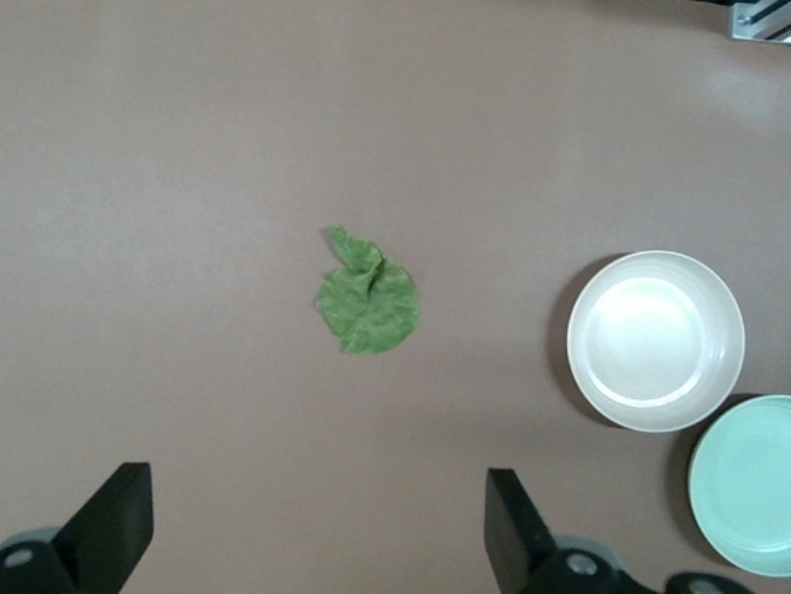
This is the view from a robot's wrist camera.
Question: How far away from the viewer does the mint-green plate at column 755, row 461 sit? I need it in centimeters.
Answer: I'd say 63.4 centimeters.

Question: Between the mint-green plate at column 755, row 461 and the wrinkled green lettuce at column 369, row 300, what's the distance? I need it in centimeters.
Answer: It comes to 47.3 centimeters.

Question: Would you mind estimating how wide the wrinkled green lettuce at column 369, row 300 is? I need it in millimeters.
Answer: 107 millimeters

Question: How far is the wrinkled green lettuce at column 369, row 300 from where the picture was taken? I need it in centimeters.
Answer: The wrinkled green lettuce at column 369, row 300 sits about 62.1 centimeters away.

